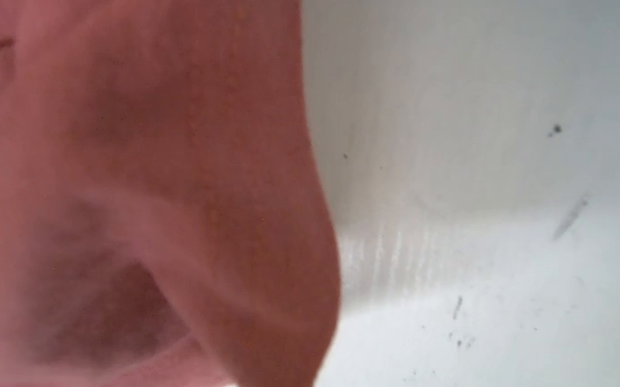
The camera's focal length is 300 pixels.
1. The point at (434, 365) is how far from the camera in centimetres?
11.9 centimeters
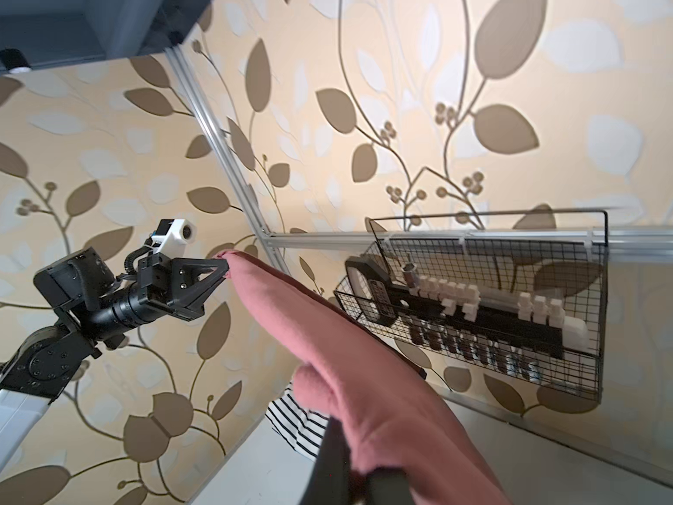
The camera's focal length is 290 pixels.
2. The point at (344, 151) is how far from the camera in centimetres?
57.8 centimeters
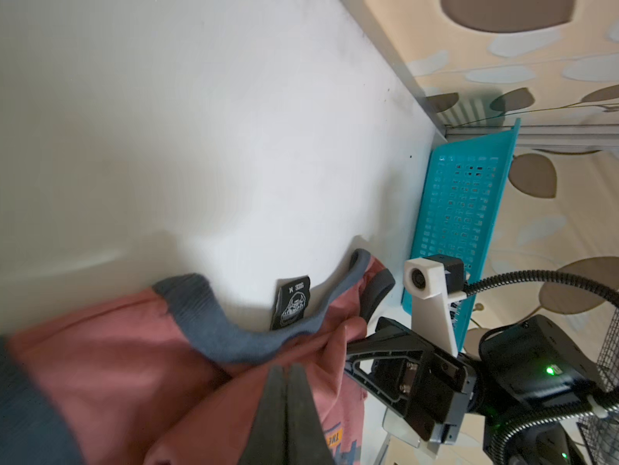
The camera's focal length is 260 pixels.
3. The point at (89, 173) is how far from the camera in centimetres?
7.3 centimeters
